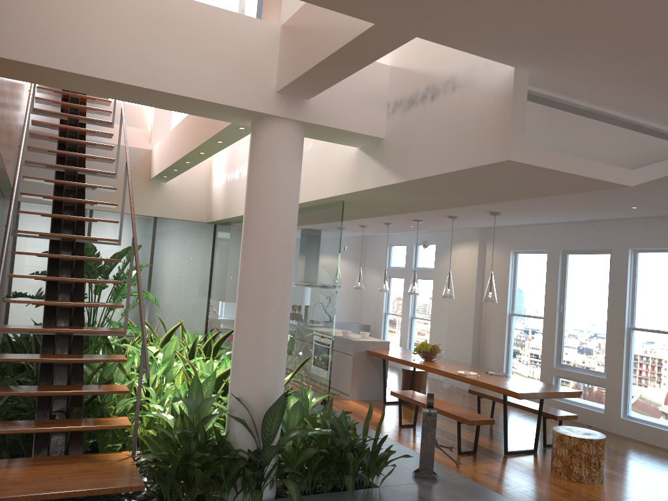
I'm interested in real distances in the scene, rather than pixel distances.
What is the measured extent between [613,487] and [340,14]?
4734 mm

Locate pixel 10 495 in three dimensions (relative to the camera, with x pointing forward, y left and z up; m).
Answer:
(2.70, 1.51, -1.14)

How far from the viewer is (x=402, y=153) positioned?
138 inches

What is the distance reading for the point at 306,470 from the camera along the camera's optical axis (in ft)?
11.4

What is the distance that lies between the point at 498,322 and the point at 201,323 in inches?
185

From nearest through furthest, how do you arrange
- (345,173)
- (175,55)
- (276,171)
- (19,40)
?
(19,40)
(175,55)
(276,171)
(345,173)

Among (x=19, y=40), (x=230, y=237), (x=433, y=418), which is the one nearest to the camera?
(x=19, y=40)

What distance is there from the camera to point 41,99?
6128mm

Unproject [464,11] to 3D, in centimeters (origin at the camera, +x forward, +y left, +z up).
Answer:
(221, -50, 91)

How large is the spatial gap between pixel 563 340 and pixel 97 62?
7250 millimetres

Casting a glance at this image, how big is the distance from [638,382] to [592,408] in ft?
2.56

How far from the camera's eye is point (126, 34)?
2988 mm

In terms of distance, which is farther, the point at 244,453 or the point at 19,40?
the point at 244,453

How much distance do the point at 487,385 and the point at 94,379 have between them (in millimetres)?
3804

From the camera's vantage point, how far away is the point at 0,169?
4228 mm

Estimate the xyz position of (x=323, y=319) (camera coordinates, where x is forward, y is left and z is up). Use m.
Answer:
(4.58, 0.09, -0.54)

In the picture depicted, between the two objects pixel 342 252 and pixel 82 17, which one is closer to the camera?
pixel 82 17

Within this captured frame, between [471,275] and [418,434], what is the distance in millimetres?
3898

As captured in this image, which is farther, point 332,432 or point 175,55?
point 332,432

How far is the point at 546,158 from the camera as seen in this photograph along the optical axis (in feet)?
9.20

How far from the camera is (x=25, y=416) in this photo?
3860mm

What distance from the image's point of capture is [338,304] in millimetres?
12865

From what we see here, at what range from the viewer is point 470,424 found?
5.64m
